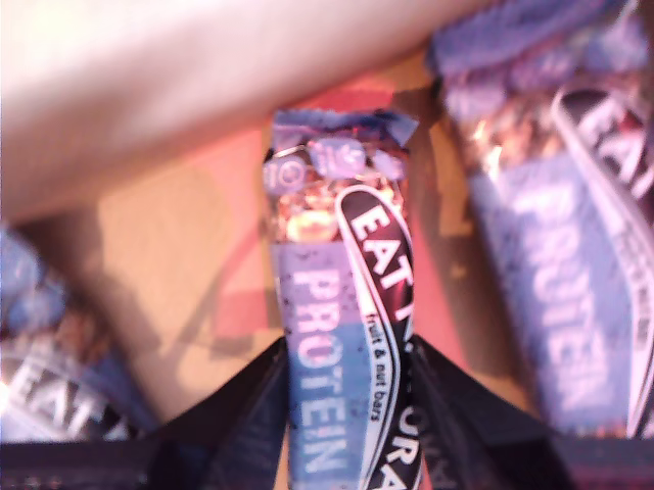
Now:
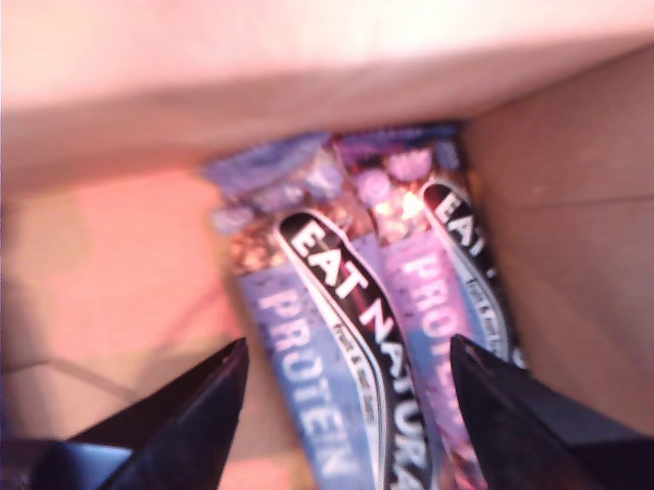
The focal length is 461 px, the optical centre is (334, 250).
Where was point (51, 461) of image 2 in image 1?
on the gripper
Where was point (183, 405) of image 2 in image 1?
on the gripper
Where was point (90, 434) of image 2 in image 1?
on the gripper
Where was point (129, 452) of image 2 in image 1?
on the gripper
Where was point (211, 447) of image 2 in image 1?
on the gripper
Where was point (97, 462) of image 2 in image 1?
on the gripper
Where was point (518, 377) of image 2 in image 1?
on the gripper
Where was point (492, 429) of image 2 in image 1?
on the gripper
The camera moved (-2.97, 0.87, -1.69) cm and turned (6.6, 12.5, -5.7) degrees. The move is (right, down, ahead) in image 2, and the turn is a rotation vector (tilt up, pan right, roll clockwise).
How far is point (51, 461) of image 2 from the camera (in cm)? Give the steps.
Same point in image 1: it moves with the camera, so can't triangulate
Depth by eye ≈ 5.7 cm
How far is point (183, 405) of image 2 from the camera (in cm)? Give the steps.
Same point in image 1: it moves with the camera, so can't triangulate
Depth by eye ≈ 9.2 cm
